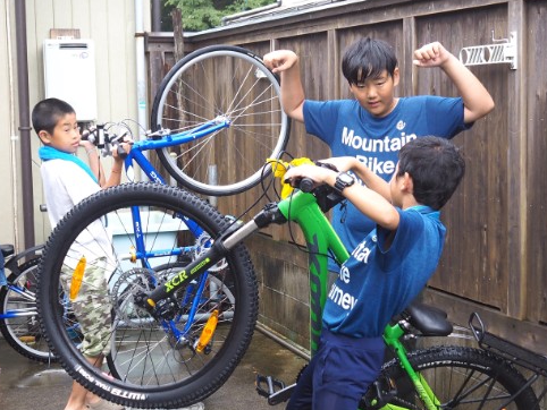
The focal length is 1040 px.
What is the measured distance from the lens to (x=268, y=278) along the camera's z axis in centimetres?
832

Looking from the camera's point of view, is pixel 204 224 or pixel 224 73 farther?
pixel 224 73

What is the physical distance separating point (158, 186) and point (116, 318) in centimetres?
83

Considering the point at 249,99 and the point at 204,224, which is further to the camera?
the point at 249,99

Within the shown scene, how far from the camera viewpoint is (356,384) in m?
3.74

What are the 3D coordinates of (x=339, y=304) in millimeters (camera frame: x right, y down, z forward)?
(241, 360, 3767)

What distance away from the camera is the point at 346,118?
460cm

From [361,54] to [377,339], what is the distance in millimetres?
1210

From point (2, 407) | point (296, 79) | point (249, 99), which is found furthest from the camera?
point (249, 99)

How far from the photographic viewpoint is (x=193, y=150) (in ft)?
30.0

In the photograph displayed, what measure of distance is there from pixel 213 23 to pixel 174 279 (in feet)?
101

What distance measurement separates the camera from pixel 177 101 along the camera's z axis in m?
8.48

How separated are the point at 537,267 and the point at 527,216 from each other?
0.82ft

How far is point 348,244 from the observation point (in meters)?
4.49

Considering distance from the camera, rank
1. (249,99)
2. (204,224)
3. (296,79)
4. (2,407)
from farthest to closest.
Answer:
1. (249,99)
2. (2,407)
3. (296,79)
4. (204,224)

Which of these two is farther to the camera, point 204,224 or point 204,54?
point 204,54

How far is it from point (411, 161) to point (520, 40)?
1.57m

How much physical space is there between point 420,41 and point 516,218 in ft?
4.25

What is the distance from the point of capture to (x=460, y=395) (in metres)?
4.35

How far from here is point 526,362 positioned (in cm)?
421

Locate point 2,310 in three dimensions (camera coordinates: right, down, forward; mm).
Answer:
(-1955, 770, 7657)

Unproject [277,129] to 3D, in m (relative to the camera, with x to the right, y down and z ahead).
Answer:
(0.03, -0.56, 7.82)

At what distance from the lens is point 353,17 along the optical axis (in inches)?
257
